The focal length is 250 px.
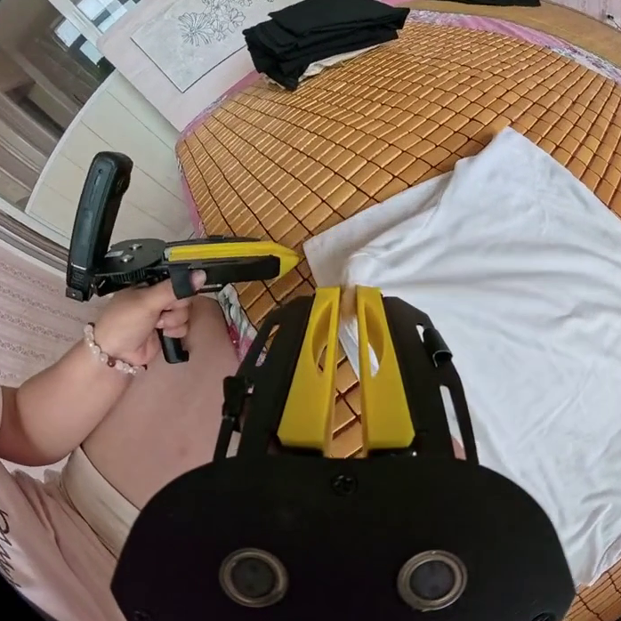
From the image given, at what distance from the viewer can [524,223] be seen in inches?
6.79

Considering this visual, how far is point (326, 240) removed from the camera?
0.263m

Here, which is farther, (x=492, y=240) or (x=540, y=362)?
(x=492, y=240)

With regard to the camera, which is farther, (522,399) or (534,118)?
(534,118)

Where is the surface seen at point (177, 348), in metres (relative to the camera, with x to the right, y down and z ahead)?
(-0.145, 0.042, 0.255)

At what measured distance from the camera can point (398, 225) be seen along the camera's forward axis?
0.729ft

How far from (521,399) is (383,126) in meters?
0.367

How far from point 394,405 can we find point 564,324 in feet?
0.653

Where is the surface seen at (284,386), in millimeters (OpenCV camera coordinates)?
(-8, 23, 76)

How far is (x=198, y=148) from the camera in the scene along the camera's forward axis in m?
0.548

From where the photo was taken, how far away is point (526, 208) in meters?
0.174

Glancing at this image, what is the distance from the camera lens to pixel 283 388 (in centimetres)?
7.5

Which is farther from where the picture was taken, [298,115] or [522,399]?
[298,115]

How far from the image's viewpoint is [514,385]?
5.91 inches

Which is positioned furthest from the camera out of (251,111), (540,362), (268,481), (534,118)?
(251,111)

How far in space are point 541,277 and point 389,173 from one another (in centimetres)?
20.0

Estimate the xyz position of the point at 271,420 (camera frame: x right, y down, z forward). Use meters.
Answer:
(-0.011, 0.031, 0.067)

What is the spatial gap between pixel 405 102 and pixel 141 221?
1.291 m

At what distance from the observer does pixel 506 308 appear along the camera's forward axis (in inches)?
6.58

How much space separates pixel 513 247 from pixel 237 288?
1.010 ft

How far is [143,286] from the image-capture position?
0.640ft

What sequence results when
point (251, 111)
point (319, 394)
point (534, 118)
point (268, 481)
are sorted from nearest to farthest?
1. point (268, 481)
2. point (319, 394)
3. point (534, 118)
4. point (251, 111)

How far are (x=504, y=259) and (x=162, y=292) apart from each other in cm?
30.1
